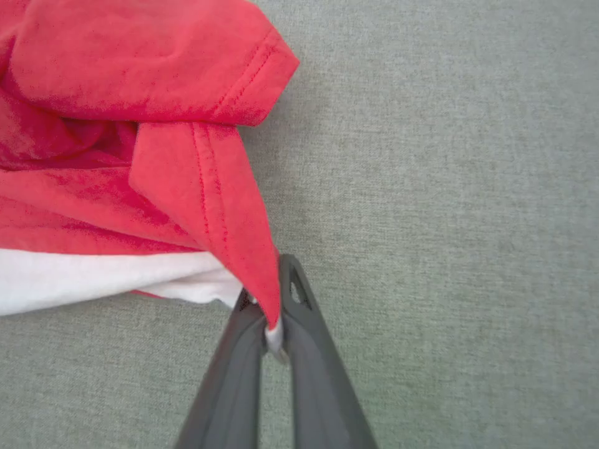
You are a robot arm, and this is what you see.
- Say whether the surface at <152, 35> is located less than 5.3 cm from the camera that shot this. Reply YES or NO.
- NO
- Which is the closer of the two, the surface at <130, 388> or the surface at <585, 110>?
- the surface at <130, 388>
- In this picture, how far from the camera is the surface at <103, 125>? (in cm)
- 14.2 cm
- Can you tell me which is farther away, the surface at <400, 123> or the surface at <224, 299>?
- the surface at <400, 123>
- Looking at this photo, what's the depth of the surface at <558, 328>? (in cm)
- 12.4 cm
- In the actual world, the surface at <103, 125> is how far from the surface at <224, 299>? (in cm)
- 10.2 cm
